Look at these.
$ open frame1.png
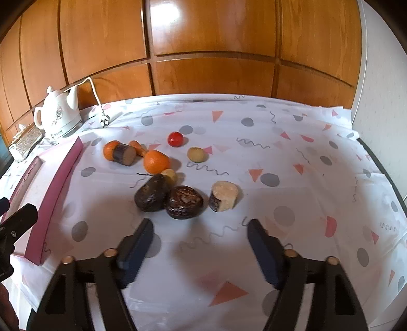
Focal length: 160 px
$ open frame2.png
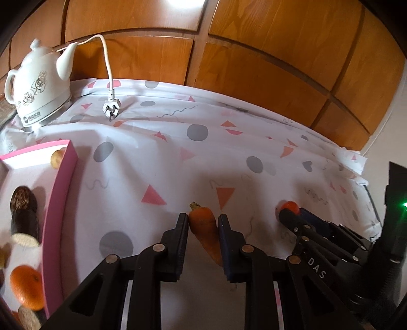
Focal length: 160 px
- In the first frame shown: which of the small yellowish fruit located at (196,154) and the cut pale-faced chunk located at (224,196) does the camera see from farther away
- The small yellowish fruit
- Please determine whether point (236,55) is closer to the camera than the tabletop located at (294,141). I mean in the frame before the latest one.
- No
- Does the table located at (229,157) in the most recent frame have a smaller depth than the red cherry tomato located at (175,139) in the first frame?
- Yes
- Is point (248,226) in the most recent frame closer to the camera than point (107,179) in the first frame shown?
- Yes
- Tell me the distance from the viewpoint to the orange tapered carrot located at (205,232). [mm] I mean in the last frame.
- About 110 mm
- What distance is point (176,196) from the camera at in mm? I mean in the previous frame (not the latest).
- About 176 mm
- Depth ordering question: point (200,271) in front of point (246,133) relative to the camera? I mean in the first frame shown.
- Yes
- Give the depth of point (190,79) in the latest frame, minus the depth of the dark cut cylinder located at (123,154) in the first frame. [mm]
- 80 mm
